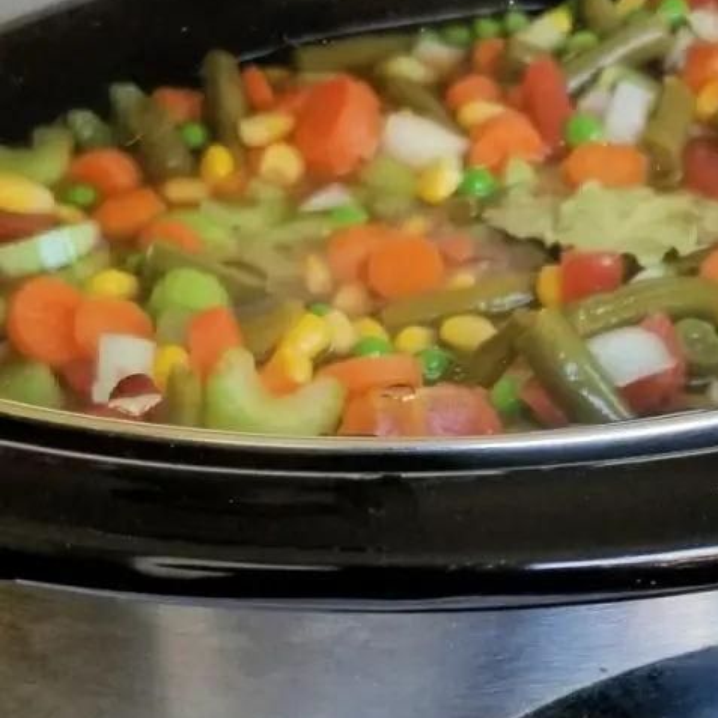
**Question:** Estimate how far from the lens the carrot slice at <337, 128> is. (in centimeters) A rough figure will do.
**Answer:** 52 centimetres

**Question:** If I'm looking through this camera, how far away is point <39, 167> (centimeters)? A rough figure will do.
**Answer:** 50 centimetres

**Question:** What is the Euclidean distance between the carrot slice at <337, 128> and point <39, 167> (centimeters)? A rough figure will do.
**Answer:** 7 centimetres

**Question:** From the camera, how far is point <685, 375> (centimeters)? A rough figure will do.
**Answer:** 45 centimetres

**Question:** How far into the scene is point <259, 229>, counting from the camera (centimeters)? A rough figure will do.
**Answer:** 49 centimetres

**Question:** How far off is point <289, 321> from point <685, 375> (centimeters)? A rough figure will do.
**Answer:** 8 centimetres

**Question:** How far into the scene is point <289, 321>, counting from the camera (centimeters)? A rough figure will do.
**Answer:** 46 centimetres

